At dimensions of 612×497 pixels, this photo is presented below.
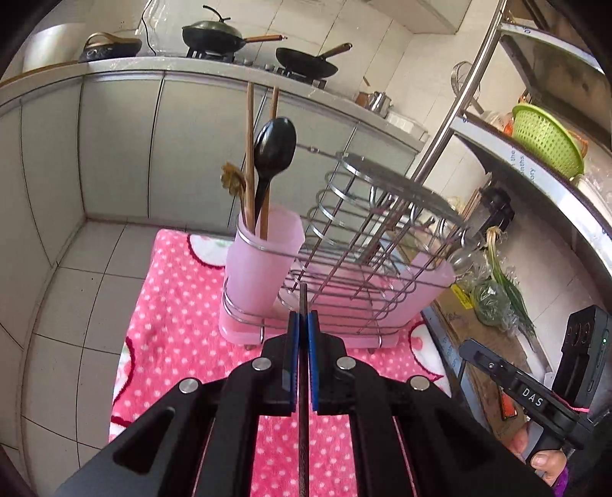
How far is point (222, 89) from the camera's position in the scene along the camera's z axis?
642 millimetres

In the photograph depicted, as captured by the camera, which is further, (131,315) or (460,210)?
(131,315)

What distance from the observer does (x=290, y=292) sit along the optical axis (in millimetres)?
322

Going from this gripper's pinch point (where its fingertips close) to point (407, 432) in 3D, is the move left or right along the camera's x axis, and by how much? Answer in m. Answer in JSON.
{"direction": "right", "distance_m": 0.033}

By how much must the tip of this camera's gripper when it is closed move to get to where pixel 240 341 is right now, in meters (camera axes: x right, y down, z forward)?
(-0.074, 0.063, 0.126)

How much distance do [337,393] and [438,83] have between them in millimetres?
1417

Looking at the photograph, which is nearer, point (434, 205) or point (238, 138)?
point (434, 205)

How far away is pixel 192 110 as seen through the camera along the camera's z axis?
665mm

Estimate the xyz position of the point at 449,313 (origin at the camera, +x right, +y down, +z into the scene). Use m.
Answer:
(0.335, 0.125, 0.455)

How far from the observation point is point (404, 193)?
0.162 m

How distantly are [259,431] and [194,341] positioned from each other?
133 mm

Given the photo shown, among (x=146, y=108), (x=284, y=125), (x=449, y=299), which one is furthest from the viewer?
(x=146, y=108)

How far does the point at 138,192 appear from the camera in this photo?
819mm

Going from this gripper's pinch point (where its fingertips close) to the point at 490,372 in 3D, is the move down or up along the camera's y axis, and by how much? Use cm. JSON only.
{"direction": "down", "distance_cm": 7.0}

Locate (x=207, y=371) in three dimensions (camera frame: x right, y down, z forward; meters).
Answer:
(-0.111, 0.132, 0.236)

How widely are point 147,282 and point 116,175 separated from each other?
83.1 cm

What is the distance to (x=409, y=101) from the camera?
1.038 m

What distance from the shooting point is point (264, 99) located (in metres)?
0.713

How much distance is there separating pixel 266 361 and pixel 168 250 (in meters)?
0.311

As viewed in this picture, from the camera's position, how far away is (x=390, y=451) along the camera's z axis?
1.62 inches

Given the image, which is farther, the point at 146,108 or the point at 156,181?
the point at 156,181

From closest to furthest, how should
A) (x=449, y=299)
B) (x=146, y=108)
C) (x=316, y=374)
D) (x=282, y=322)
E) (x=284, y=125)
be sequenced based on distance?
(x=316, y=374) < (x=284, y=125) < (x=282, y=322) < (x=449, y=299) < (x=146, y=108)

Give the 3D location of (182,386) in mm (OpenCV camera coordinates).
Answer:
(-41, 44, 64)

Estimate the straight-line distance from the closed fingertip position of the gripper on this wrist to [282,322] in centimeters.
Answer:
16.3

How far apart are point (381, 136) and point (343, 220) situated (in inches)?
19.10

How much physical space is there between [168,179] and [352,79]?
1219 mm

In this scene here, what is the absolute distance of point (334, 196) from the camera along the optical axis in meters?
1.112
